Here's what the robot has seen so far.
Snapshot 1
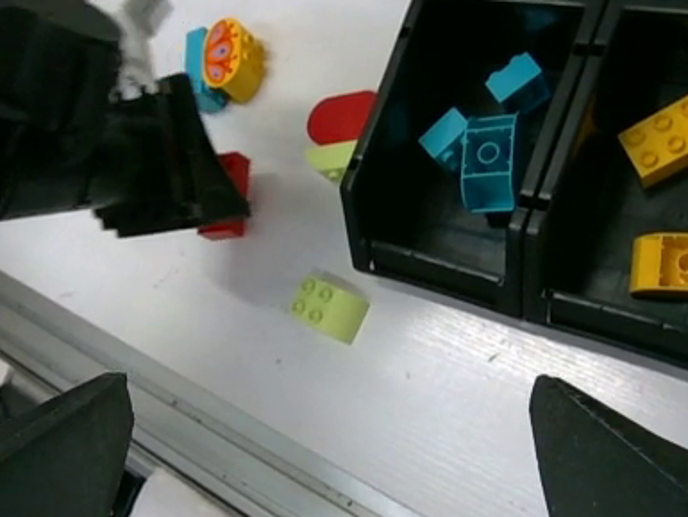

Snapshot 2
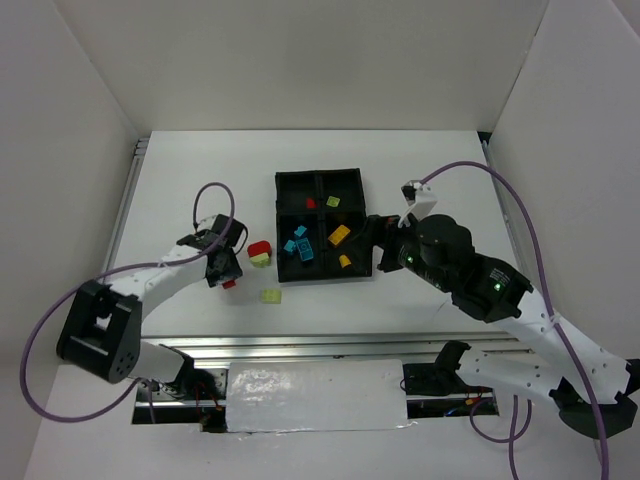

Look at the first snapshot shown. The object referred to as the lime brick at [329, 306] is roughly 5 cm long.
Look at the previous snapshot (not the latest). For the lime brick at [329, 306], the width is 3 cm.
